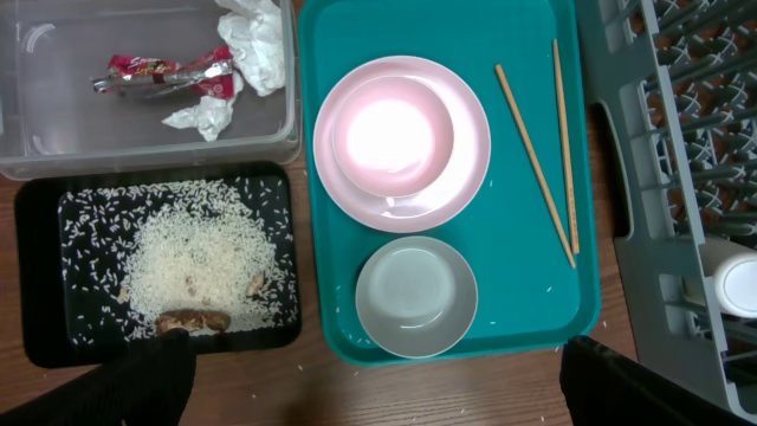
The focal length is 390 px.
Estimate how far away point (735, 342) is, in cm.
41.4
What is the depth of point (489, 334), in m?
0.426
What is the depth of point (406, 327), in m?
0.411
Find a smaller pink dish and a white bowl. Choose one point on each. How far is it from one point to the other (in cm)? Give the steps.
Smaller pink dish: at (393, 135), depth ≈ 38.9 cm
White bowl: at (416, 294), depth ≈ 42.1 cm
Difference across the image ≈ 16.9 cm
Depth difference = 42.1 - 38.9 = 3.2 cm
Total distance = sqrt(difference across the image^2 + depth difference^2) = sqrt(16.9^2 + 3.2^2) = 17.2 cm
